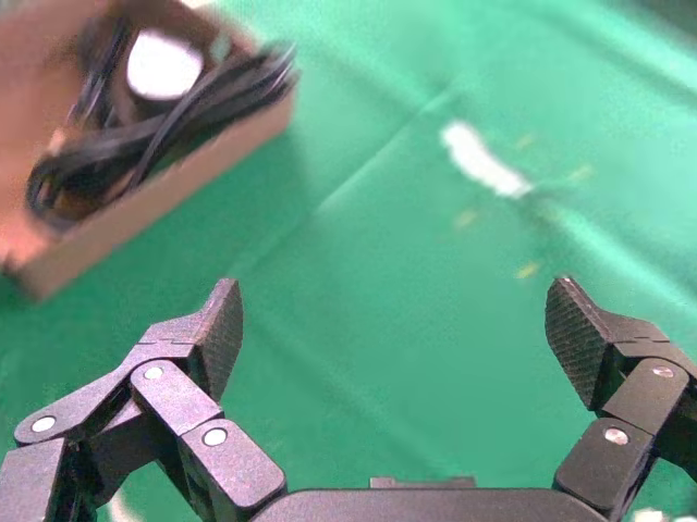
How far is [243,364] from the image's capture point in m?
0.308

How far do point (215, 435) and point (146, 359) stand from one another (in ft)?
0.118

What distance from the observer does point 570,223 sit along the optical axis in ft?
1.346

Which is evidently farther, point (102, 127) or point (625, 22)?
point (625, 22)

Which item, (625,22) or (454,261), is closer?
(454,261)

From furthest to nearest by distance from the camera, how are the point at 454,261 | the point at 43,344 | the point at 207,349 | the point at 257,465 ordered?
the point at 454,261 > the point at 43,344 > the point at 207,349 > the point at 257,465

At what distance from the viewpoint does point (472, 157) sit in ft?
1.397

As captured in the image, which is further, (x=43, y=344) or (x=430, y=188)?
(x=430, y=188)

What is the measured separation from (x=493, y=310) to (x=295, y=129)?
0.220m

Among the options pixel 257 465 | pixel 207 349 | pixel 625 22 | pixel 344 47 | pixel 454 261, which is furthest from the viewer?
pixel 625 22

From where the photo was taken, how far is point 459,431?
1.022 feet

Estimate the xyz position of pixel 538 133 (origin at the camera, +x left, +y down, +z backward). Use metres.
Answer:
(-0.186, -0.125, -0.456)

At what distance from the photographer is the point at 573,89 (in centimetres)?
49.9

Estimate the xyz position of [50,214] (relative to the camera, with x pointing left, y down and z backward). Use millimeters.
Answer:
(197, -31, -319)

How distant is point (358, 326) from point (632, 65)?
0.474 metres

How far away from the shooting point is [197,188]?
35.6 centimetres

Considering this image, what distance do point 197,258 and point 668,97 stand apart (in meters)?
0.542

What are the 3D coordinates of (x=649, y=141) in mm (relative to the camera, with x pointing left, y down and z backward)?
(-315, -125, -483)

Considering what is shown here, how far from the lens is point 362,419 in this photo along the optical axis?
30.5 cm

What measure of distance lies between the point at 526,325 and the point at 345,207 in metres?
0.167

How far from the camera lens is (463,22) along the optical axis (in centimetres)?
51.6

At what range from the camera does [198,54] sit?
40.0cm

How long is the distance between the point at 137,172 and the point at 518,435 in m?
0.314
